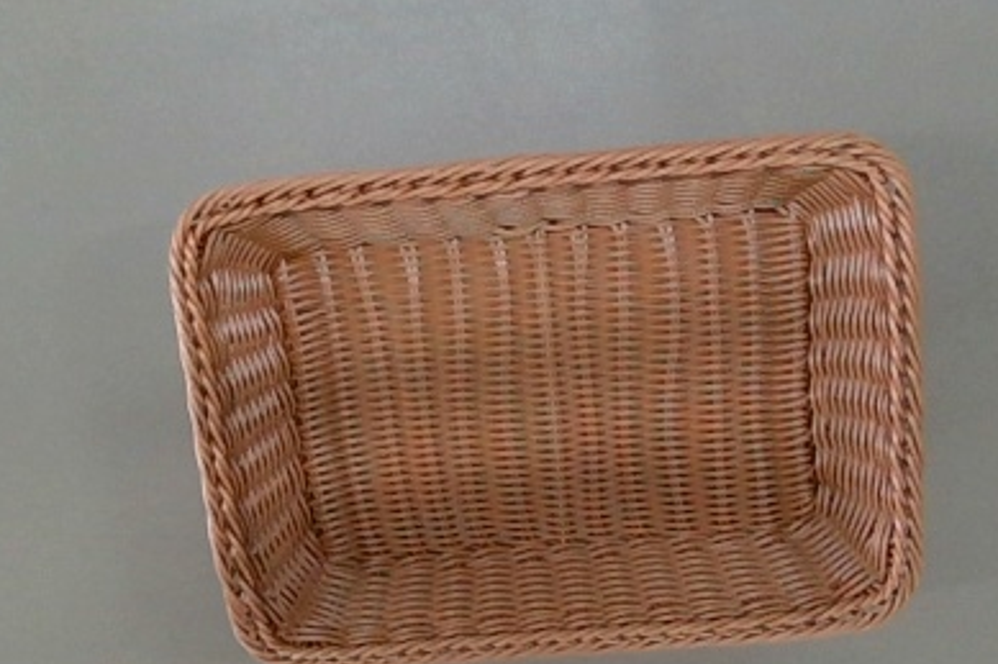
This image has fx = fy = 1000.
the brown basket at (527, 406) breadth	23.5 cm
